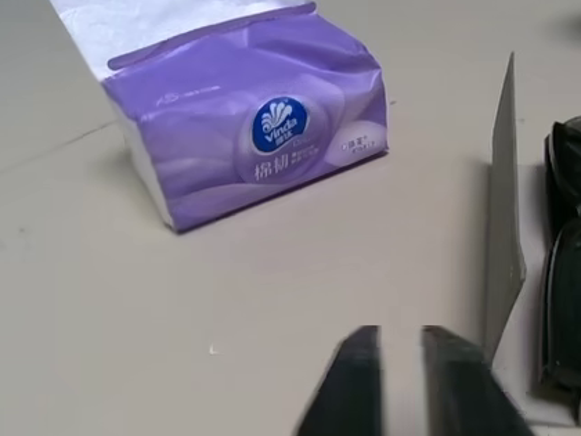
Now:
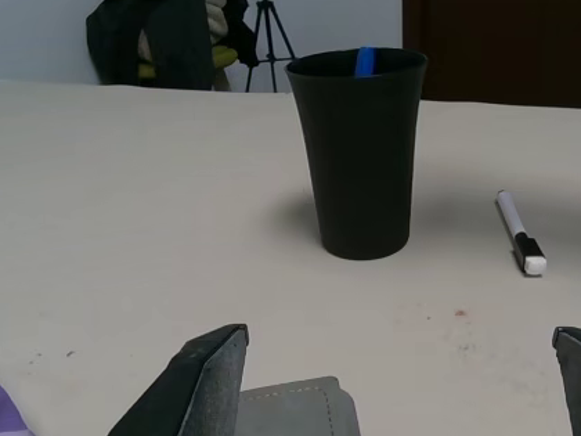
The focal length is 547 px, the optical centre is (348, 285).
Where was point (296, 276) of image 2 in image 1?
out of view
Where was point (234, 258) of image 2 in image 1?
[529, 53]
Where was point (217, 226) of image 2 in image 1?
[507, 31]
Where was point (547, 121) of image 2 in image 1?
out of view
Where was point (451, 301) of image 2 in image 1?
out of view
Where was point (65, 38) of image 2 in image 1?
out of view
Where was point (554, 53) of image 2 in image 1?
out of view
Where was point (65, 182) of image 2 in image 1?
out of view
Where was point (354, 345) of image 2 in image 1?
out of view
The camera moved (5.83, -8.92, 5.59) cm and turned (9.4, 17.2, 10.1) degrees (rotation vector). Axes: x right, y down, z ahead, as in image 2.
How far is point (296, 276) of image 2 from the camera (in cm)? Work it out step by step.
In image 1: out of view, so can't triangulate
Estimated depth ≈ 34.3 cm
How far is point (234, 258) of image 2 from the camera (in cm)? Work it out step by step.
In image 1: (529, 53)
Lens distortion: small
Without the rotation = (529, 53) rotated by (-9.4, -17.2, -10.1) degrees = (323, 148)
Disparity in y = 148 - 258 = -110 px
Pixels from centre = 148 - 285 = -137 px
Depth = (focal length × move down - pixels from centre × move ahead) / disparity = (547 × (-8.92) - (-137) × 5.59) / (-110) = (-4879.24 - (-765.83)) / (-110) = -4113.41 / (-110) = 37.4 cm
